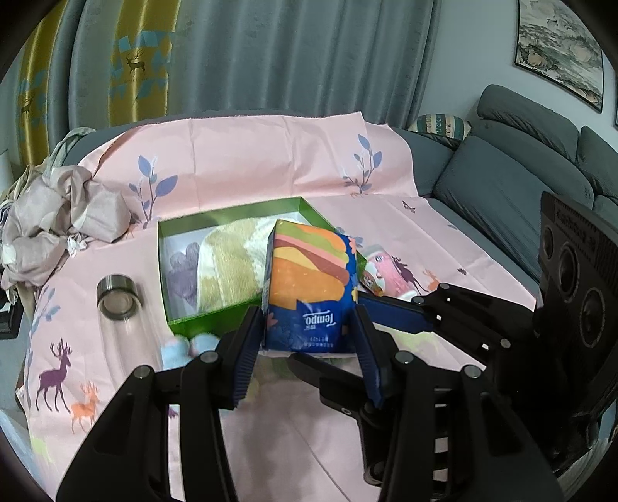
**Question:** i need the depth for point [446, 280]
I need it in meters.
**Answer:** Approximately 0.423 meters.

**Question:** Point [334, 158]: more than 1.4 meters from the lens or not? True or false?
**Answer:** False.

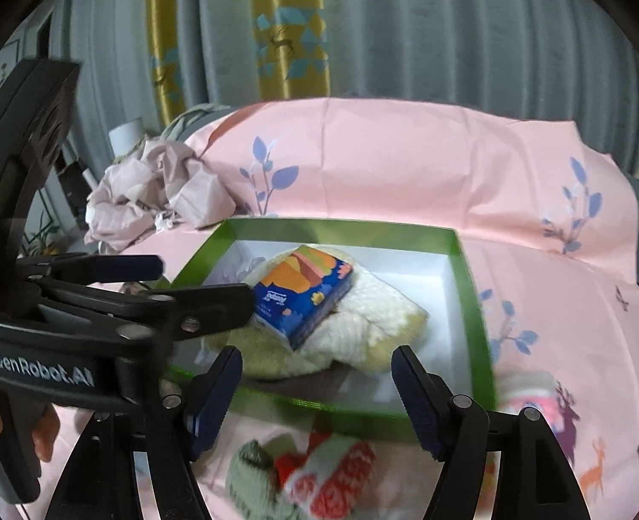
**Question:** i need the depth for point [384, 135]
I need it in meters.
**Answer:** Approximately 0.379 meters.

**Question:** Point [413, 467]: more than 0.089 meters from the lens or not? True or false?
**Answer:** True.

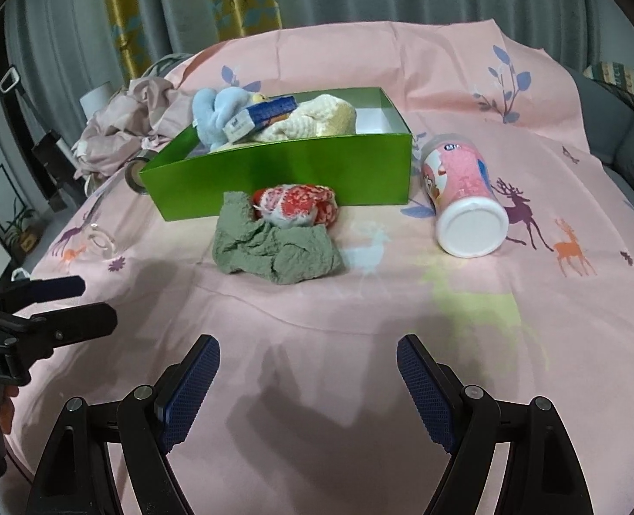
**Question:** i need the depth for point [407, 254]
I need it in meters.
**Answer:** Approximately 0.193 meters.

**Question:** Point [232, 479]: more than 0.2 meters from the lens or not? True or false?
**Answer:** False.

